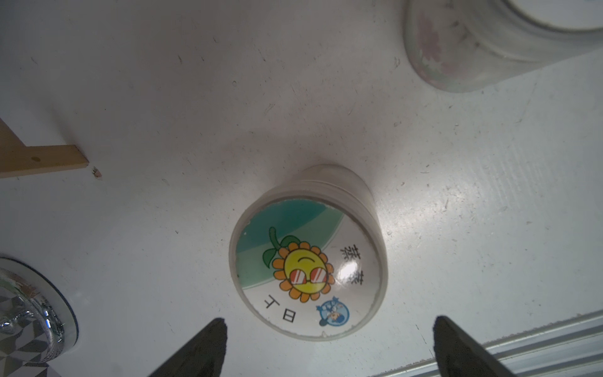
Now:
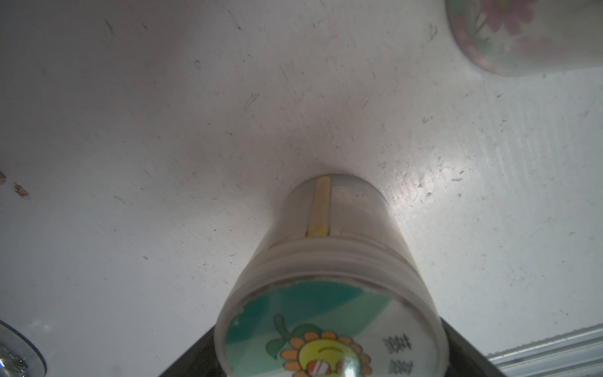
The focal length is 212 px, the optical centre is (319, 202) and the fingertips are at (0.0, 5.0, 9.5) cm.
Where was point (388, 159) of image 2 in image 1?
[368, 154]
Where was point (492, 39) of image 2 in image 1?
[429, 65]
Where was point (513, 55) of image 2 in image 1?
[446, 76]
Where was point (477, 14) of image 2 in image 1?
[418, 50]
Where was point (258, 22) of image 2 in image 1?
[277, 56]
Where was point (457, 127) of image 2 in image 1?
[420, 129]
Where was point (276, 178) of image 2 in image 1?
[283, 167]
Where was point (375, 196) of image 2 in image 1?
[357, 179]
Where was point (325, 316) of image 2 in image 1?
[302, 228]
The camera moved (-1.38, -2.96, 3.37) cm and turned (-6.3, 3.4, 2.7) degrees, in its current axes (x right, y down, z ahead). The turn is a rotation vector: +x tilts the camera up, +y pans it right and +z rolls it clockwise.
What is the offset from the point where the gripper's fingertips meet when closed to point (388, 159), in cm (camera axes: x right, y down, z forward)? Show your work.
Same point in image 1: (368, 154)
Lens distortion: small
Corrected for the turn = (368, 154) rotated by (6.3, -3.4, -2.7) degrees = (353, 127)
Parallax in x = 353 - 388 = -35 px
Pixels from centre = 353 - 319 = 34 px
Depth = (focal length * move right - pixels from centre * move ahead) / parallax = (212 * (-1.38) - 34 * 3.37) / (-35) = (-292.56 - 114.58) / (-35) = -407.14 / (-35) = 11.6 cm
Right of the camera ≈ 3.8 cm
Down from the camera ≈ -2.2 cm
Offset = (right, down, depth) - fingertips = (3.8, -2.2, 11.6) - (0.0, 5.0, 9.5) = (3.8, -7.2, 2.1) cm
If I closed now, would that point be between the fingertips? no
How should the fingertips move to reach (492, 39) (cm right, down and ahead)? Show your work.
Same point in image 1: (429, 65)
Lens distortion: small
Corrected for the turn = (429, 65) rotated by (6.3, -3.4, -2.7) degrees = (414, 29)
Parallax in x = 414 - 492 = -78 px
Pixels from centre = 414 - 319 = 95 px
Depth = (focal length * move right - pixels from centre * move ahead) / parallax = (212 * (-1.38) - 95 * 3.37) / (-78) = (-292.56 - 320.15) / (-78) = -612.71 / (-78) = 7.9 cm
Right of the camera ≈ 6.4 cm
Down from the camera ≈ -5.7 cm
Offset = (right, down, depth) - fingertips = (6.4, -5.7, 7.9) - (0.0, 5.0, 9.5) = (6.4, -10.7, -1.6) cm
If I closed now, would that point be between the fingertips? no
